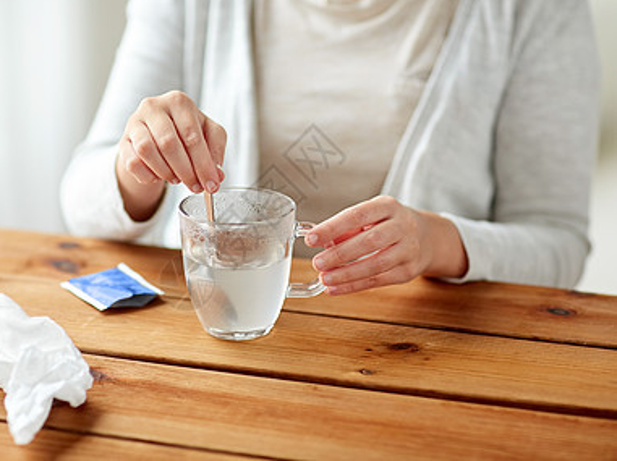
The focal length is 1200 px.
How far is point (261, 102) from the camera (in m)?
1.252
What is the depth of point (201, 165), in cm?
90.9
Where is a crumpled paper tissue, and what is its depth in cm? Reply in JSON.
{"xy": [15, 358], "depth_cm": 82.7}
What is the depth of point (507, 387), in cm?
84.2
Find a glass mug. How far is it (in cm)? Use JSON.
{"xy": [242, 259], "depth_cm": 86.5}
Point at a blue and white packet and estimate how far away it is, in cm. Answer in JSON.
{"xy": [114, 288], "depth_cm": 96.6}
